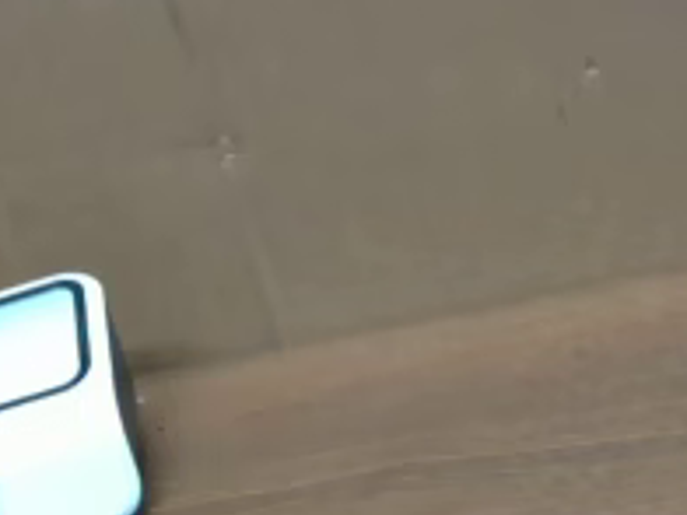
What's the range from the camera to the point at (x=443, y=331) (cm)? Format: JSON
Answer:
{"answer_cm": 62.2}
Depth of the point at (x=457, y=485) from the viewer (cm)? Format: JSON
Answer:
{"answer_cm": 47.5}
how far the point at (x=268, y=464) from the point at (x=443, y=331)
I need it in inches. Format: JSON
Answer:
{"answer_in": 5.5}
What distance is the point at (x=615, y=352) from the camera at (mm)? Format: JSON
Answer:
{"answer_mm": 548}
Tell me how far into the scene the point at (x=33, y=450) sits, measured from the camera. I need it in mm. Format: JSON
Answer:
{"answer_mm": 493}
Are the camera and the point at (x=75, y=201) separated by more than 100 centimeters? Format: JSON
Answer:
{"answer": false}
